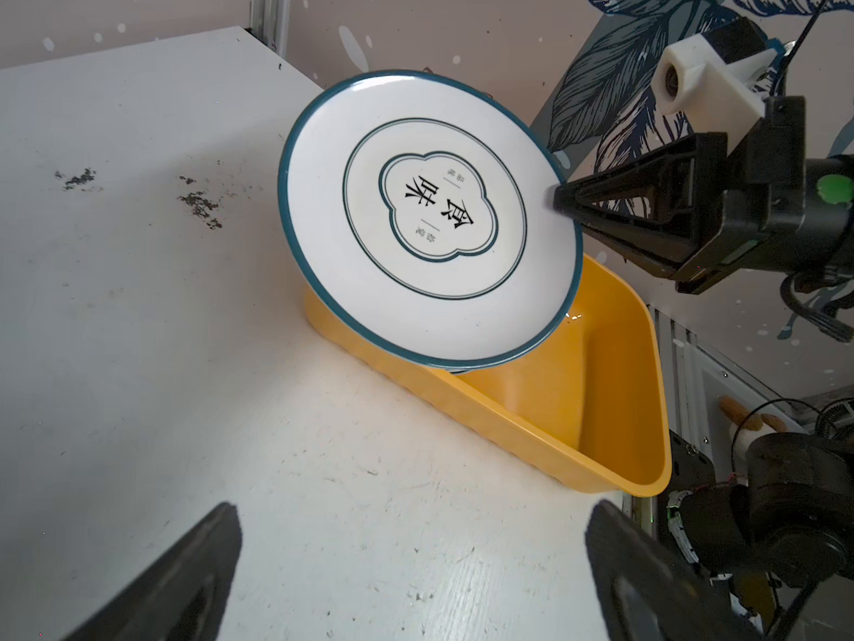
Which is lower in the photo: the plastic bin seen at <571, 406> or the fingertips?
the fingertips
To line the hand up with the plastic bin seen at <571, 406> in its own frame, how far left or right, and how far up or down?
175 mm right, then 174 mm down
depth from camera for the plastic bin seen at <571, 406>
roughly 391 mm
